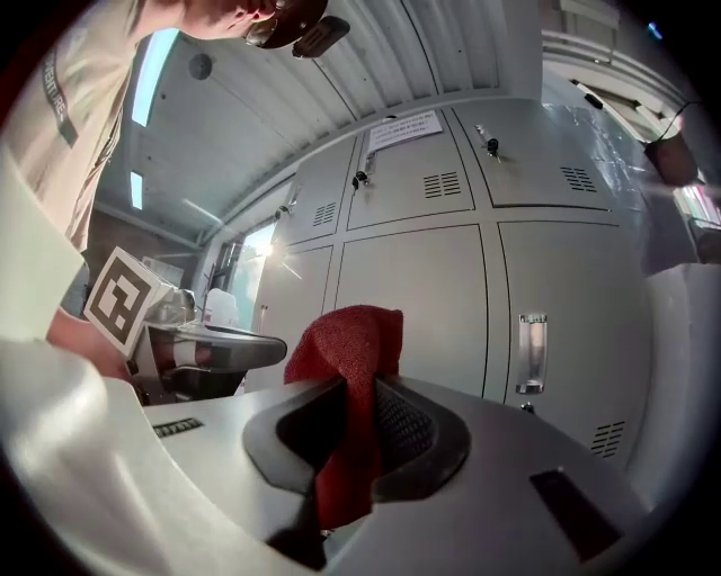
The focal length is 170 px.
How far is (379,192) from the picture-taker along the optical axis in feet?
1.17

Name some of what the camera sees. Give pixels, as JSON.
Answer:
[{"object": "white paper", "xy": [402, 128]}, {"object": "small key", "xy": [491, 145]}, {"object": "shiny handle", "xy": [532, 351]}]

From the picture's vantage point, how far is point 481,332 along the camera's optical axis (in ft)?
0.66

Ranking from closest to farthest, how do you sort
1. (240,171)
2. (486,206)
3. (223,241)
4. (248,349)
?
1. (248,349)
2. (486,206)
3. (240,171)
4. (223,241)

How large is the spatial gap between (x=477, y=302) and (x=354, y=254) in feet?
0.77

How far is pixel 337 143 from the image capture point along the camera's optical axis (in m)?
0.53

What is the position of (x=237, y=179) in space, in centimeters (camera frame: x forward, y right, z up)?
(189.1, -179.3, 154.8)

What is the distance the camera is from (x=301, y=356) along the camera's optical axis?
0.359ft

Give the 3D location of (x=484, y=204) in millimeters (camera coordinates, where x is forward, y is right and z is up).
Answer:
(237, 211, 141)

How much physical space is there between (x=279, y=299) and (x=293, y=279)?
67 millimetres

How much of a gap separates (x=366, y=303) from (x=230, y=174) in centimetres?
287.4

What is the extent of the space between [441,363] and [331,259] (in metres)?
0.29

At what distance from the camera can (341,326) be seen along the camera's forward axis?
0.351 feet

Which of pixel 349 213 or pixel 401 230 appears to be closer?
pixel 401 230

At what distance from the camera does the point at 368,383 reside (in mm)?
92

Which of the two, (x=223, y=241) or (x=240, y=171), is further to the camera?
(x=223, y=241)

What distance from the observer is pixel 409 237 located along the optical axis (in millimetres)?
291

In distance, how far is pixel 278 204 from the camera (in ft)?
6.79
